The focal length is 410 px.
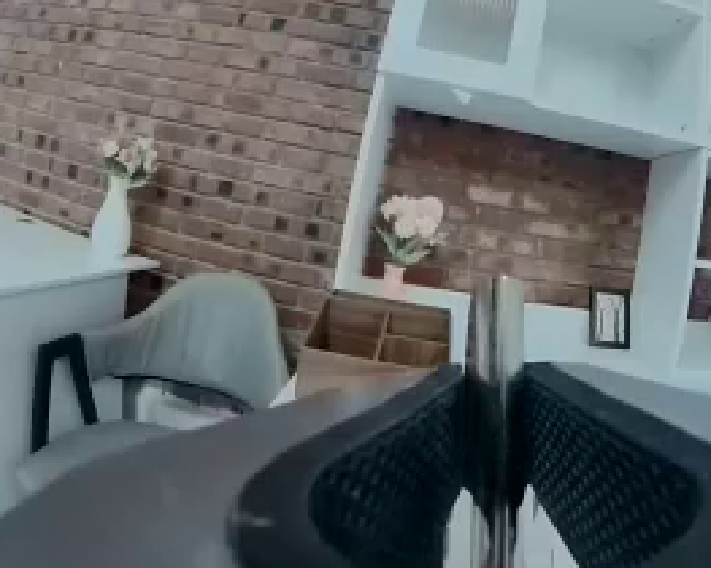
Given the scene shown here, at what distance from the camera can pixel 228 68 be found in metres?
1.06

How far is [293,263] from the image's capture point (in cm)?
112.2

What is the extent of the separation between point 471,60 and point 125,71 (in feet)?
3.48

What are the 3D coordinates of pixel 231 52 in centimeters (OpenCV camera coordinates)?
(-38.3, -61.7, 105.4)

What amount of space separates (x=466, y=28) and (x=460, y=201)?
46.3cm

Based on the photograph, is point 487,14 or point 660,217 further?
point 660,217

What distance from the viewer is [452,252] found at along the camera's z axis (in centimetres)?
104.2

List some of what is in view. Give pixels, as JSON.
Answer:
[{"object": "container", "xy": [369, 334]}]

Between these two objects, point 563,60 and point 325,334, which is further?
point 563,60

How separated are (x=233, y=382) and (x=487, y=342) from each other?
3.275 ft

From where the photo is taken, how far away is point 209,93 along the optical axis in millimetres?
1085

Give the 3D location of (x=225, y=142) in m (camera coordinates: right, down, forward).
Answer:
(-0.368, -0.368, 1.100)

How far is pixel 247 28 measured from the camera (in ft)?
3.39

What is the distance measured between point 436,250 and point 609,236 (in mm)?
480

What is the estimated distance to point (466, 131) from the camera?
976 mm

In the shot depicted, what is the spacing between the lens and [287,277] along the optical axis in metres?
1.13

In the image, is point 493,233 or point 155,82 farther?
point 155,82

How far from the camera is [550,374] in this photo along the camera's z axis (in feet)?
0.33
